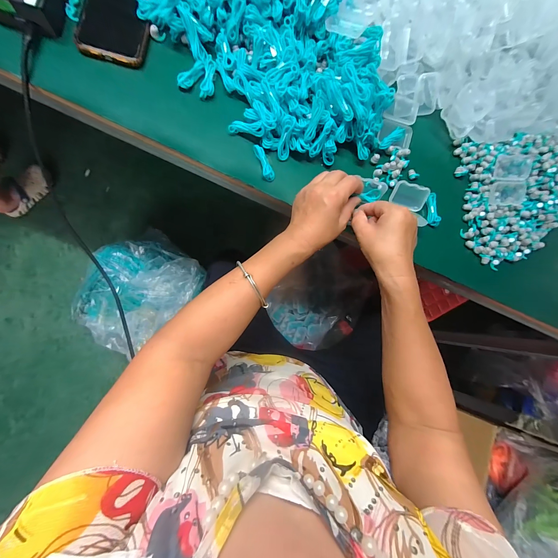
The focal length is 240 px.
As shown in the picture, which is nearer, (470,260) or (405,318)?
(405,318)

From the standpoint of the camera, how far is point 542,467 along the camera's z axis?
24.64 inches

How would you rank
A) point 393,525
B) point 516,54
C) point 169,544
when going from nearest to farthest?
point 169,544 → point 393,525 → point 516,54

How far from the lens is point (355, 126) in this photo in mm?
345

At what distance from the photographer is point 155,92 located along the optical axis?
324 millimetres

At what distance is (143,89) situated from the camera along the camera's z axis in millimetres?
322

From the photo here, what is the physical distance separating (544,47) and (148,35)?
2.270ft

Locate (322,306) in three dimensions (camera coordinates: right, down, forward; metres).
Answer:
(0.138, 0.087, 0.758)

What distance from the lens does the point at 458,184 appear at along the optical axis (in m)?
0.41

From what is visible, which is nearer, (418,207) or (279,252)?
(279,252)

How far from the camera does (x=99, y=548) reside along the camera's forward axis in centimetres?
12.8

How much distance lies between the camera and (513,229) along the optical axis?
1.312 ft

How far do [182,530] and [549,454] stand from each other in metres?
0.95

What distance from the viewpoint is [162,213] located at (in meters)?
1.05

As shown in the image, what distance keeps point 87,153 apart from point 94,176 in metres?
0.09

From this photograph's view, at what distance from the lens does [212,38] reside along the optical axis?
0.34 m

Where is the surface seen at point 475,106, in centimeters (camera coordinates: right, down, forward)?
(33.0, -29.0, 40.4)

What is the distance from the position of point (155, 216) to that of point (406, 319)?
1.07 meters

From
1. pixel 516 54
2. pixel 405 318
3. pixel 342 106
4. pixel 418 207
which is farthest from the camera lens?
pixel 516 54

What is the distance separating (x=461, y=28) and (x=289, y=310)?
68.8cm

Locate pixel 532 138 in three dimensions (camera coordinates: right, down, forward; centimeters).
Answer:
(42.7, -23.6, 40.4)

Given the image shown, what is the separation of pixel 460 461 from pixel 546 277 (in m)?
0.51
